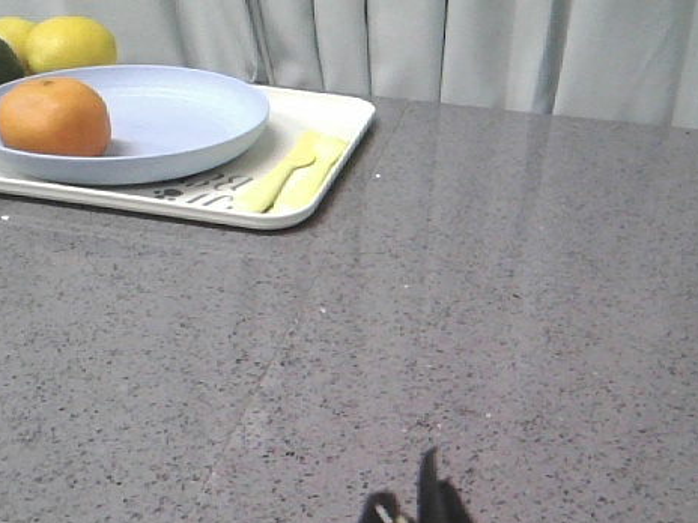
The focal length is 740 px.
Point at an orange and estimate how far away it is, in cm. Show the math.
Pixel: (54, 116)
Opposite edges: (54, 77), (54, 154)
Apparent size = 154 − 77 = 77 px
Real size ≈ 5.7 cm
Depth = focal length × real size / apparent size = 740 × 5.7 / 77 = 54.8 cm
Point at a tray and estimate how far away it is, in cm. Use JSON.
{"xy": [199, 196], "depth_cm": 53.1}
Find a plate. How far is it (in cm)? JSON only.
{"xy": [182, 120], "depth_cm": 65.5}
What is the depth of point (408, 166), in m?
0.610
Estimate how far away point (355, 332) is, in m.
0.408
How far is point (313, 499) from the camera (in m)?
0.308
